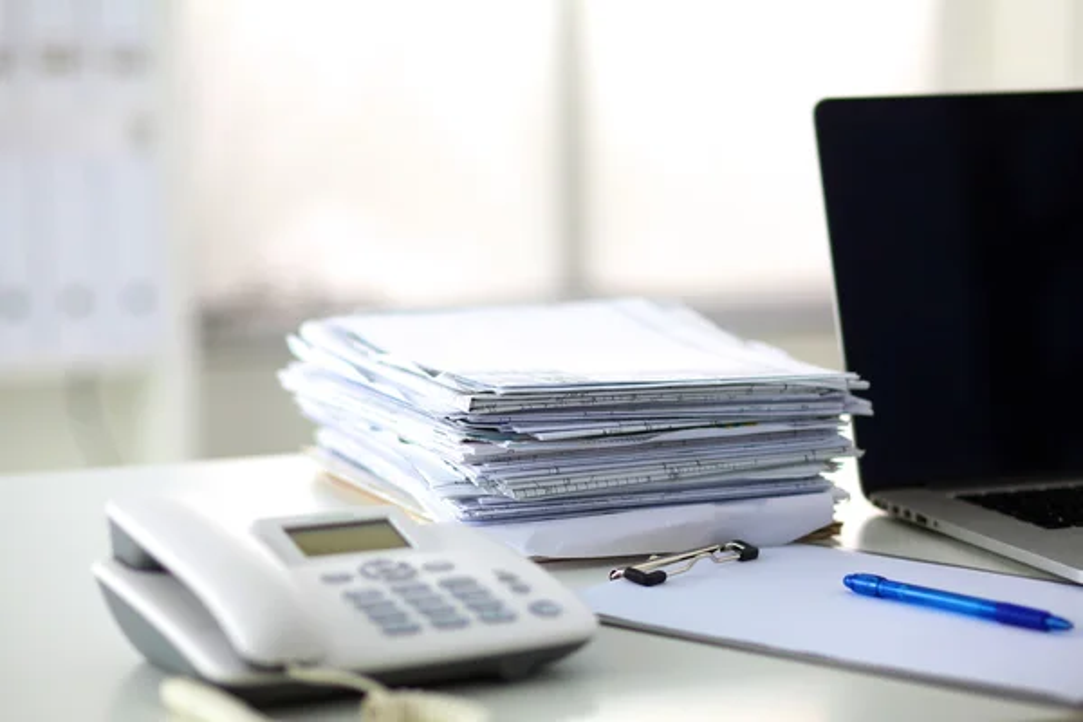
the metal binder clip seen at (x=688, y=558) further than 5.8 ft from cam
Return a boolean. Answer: False
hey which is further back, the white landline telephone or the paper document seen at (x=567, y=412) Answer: The paper document
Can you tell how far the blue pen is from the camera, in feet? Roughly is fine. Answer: 4 ft
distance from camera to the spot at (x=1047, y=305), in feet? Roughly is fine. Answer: 5 ft
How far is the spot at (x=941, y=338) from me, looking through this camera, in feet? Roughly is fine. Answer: 5 ft
